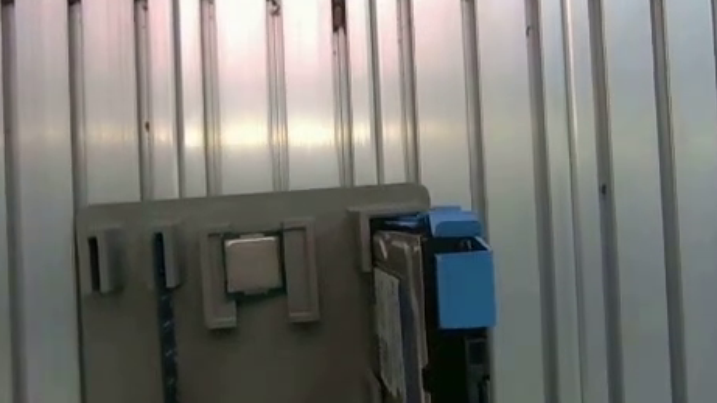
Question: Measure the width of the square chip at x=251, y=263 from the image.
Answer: roughly 31 mm

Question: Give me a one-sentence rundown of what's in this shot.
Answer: A grey board with moulded holders carries a square metal-topped chip, a RAM-like stick and a hard drive with bright blue plastic parts, all in front of a ribbed metal surface.

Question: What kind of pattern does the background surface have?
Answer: It has vertical ridges and grooves running up the shiny metal.

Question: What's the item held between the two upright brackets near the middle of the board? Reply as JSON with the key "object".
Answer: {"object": "square chip with a metal top, like a CPU"}

